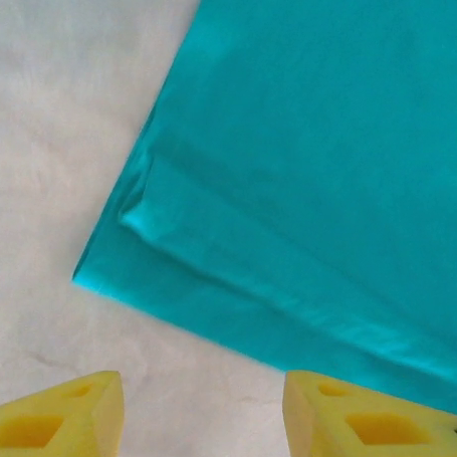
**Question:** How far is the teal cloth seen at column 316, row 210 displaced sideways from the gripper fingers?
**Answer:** 66 millimeters right

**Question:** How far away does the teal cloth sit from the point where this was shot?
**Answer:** 225 millimeters

